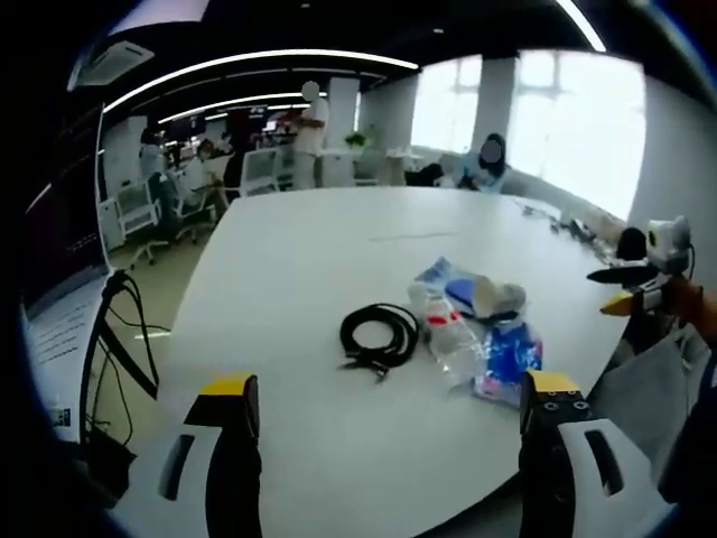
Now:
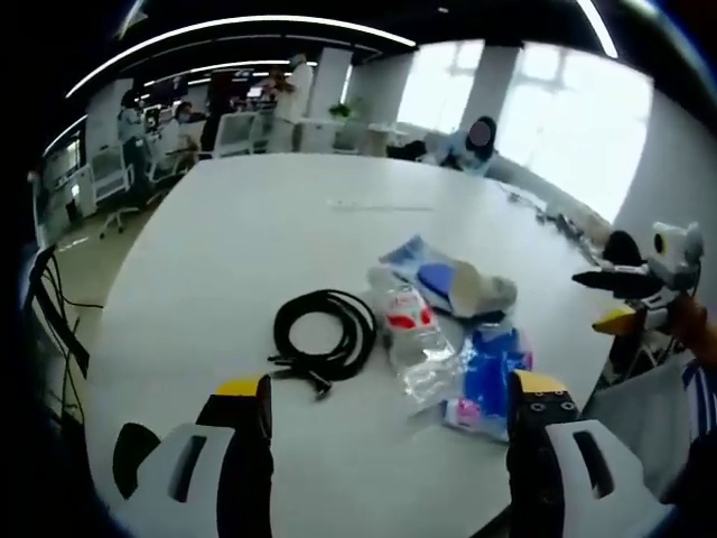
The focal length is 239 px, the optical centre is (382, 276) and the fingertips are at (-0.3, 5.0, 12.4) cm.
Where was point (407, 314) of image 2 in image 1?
[441, 315]
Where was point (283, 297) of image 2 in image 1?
[343, 312]
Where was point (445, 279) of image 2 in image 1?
[468, 291]
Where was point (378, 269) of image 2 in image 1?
[414, 287]
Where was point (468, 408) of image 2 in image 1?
[491, 382]
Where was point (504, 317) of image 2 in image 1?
[517, 316]
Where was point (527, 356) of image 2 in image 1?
[537, 345]
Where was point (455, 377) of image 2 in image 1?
[480, 360]
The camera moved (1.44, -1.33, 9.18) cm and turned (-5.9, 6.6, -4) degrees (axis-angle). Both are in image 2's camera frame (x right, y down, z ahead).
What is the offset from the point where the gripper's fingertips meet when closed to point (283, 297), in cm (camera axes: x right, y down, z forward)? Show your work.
Match in image 1: (343, 312)
Lens distortion: too large to triangulate
Depth ≈ 27.9 cm
Right of the camera ≈ -12.3 cm
Down from the camera ≈ 2.7 cm
From the fingertips = (right, down, depth) − fingertips = (-12.3, 2.7, 27.9) − (-0.3, 5.0, 12.4) = (-12.0, -2.3, 15.5) cm
Would the fingertips close on that exact spot? no
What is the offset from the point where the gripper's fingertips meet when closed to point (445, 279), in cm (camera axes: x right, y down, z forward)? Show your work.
Match in image 1: (468, 291)
Lens distortion: small
Without the rotation = (468, 291) rotated by (5.9, -6.6, 4) degrees = (438, 271)
Shift in y = 271 − 279 = -8 px, too small to triangulate
Depth ≈ 36.0 cm
Right of the camera ≈ 9.7 cm
Down from the camera ≈ 0.5 cm
From the fingertips = (right, down, depth) − fingertips = (9.7, 0.5, 36.0) − (-0.3, 5.0, 12.4) = (10.0, -4.5, 23.6) cm
Would the fingertips close on that exact spot? no
